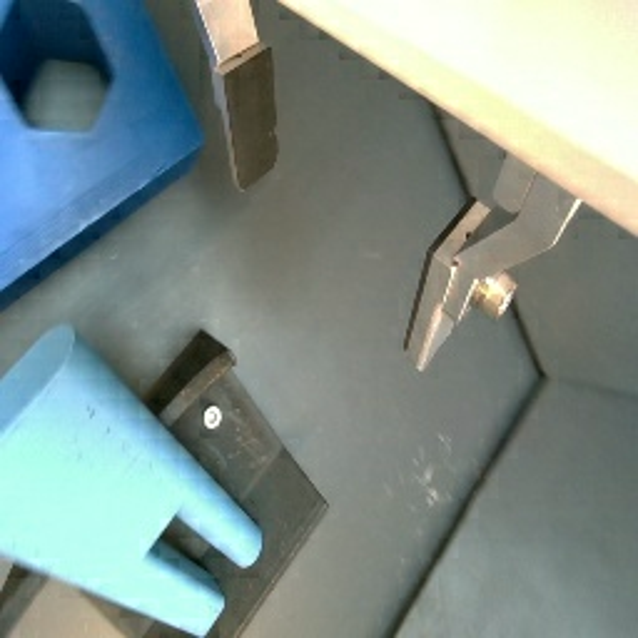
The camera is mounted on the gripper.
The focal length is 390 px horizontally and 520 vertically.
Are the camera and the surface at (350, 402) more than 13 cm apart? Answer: yes
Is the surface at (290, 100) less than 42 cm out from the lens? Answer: yes
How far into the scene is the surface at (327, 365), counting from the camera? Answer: 26.9 cm
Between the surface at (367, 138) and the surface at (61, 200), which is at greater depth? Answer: the surface at (367, 138)
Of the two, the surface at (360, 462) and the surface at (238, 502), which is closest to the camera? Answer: the surface at (238, 502)
